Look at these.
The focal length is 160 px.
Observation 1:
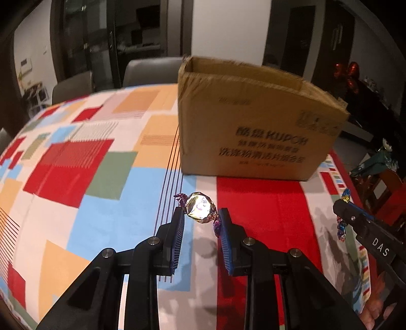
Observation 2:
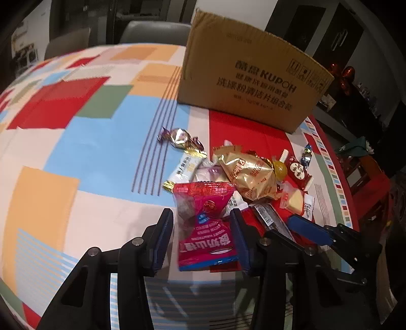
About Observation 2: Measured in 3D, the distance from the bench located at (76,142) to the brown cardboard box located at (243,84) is twenty-four centimetres.
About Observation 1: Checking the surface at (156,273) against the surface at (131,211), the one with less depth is the surface at (156,273).
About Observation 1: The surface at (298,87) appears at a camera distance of twenty-four centimetres.
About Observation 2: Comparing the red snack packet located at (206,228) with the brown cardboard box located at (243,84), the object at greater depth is the brown cardboard box.
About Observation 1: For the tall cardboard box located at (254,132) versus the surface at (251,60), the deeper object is the surface at (251,60).
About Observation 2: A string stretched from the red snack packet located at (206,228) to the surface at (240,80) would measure twenty centimetres.
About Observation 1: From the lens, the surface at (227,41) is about eighty-nine centimetres away.
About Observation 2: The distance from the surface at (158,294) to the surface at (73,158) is seventeen centimetres.
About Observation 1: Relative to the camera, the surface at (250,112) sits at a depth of fifteen centimetres.
